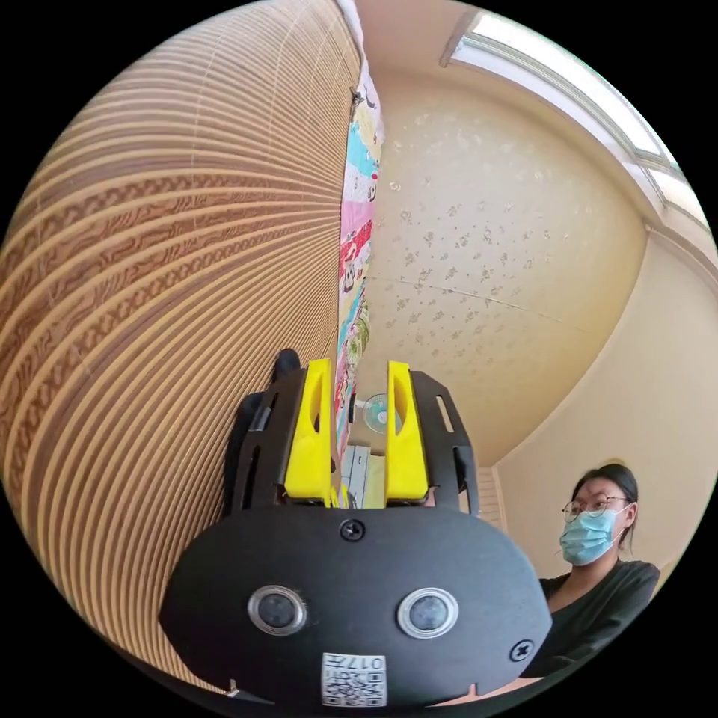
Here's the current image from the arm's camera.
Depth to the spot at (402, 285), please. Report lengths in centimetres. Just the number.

135.8

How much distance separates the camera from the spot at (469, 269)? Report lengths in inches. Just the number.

47.9

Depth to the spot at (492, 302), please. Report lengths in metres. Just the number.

1.336

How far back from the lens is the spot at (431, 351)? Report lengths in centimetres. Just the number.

168.8

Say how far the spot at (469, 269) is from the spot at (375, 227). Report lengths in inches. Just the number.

26.3

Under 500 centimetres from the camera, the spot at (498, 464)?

Yes.

